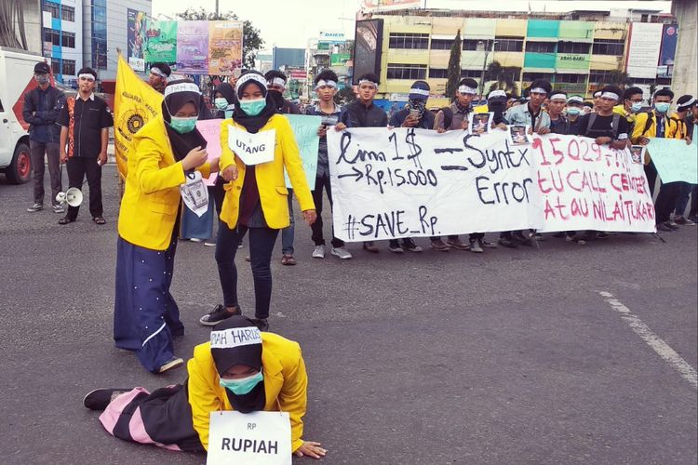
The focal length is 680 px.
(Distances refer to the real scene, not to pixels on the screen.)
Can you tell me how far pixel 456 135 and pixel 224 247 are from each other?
12.0 feet

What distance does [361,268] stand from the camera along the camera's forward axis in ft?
22.0

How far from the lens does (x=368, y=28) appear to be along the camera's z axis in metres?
78.5

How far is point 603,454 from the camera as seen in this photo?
3348 mm

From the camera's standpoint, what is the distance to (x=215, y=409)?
9.80 feet

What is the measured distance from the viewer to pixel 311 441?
3.32 m

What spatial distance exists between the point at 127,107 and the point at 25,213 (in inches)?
87.7

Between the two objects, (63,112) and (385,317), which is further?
(63,112)

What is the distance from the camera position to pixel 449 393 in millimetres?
3928

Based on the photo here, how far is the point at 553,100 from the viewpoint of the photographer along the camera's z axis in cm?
836

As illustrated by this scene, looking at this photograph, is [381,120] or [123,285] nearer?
[123,285]

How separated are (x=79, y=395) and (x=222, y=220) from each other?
4.93 ft

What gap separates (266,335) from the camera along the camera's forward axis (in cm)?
305

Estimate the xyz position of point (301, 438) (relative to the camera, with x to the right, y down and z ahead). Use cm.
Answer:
(-23, 100, 333)

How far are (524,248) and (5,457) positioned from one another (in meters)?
6.03

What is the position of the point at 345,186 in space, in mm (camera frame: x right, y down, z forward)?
(-33, -471, 6980)

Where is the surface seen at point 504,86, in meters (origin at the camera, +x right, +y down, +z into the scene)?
(17.77, -16.71, 77.81)

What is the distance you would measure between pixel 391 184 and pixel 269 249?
2785 millimetres

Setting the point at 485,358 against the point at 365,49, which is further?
the point at 365,49

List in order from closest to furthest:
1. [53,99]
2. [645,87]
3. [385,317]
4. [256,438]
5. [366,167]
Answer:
[256,438], [385,317], [366,167], [53,99], [645,87]

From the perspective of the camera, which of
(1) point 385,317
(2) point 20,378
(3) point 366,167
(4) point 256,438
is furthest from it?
(3) point 366,167

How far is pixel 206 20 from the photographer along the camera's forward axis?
133 feet

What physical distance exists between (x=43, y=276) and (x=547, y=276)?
15.3 feet
